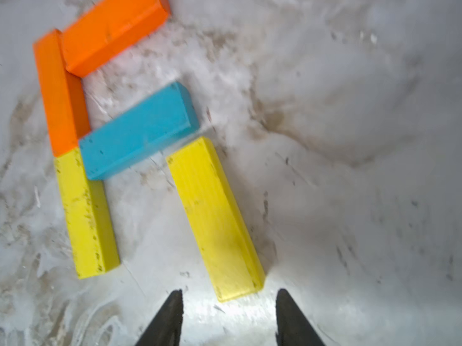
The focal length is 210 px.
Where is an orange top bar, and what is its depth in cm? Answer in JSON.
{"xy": [62, 92], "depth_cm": 16.1}
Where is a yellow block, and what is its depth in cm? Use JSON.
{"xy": [235, 269], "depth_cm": 12.1}
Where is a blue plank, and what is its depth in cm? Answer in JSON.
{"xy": [161, 121], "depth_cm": 13.4}
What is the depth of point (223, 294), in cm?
12.4
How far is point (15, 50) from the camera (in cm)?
20.0
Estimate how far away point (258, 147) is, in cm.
13.1
